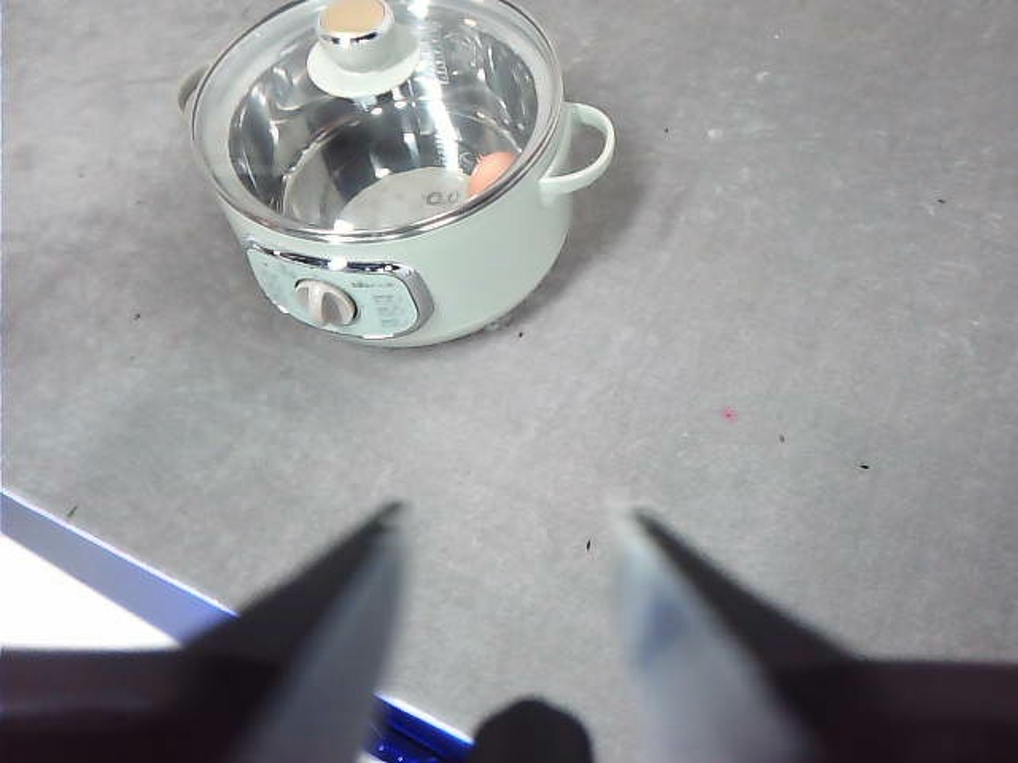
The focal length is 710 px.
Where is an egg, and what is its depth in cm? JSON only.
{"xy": [485, 166], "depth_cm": 50.7}
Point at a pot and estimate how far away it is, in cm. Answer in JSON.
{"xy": [379, 142], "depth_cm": 55.6}
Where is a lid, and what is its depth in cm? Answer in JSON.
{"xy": [355, 120], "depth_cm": 54.1}
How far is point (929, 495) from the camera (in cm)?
44.5
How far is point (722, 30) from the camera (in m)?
0.664
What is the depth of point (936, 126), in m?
0.589
